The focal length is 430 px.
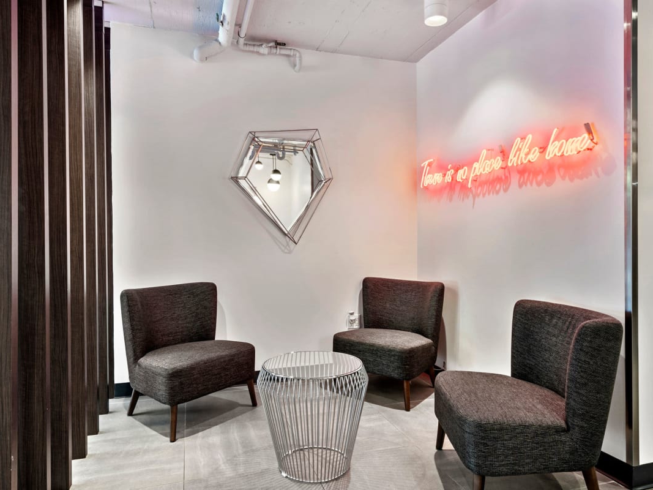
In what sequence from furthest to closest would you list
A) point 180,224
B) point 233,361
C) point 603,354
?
point 180,224 > point 233,361 > point 603,354

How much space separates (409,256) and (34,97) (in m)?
3.21

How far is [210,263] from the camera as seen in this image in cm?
362

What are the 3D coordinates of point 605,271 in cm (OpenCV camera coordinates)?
(144, 13, 222)

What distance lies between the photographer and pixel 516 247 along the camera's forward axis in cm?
288

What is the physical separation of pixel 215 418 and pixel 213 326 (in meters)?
0.71

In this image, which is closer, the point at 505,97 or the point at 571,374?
the point at 571,374

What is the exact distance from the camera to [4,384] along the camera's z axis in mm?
1330

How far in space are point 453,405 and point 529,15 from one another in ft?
7.99

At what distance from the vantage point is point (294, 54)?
149 inches

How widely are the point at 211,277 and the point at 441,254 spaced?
6.45ft

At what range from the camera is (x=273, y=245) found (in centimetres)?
378

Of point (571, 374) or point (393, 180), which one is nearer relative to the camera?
point (571, 374)

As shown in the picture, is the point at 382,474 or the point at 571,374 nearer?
the point at 571,374

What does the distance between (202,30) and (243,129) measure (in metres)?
0.82

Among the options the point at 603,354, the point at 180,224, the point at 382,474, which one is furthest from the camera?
the point at 180,224

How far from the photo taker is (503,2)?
118 inches

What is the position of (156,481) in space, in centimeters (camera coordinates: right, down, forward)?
(-85, 118, 219)

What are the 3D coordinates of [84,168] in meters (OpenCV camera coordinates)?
(-1.34, -0.43, 2.43)

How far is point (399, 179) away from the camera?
13.6 feet

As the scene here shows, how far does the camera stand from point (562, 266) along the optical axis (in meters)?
2.49

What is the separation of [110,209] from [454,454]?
9.63ft

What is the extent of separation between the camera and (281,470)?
89.0 inches
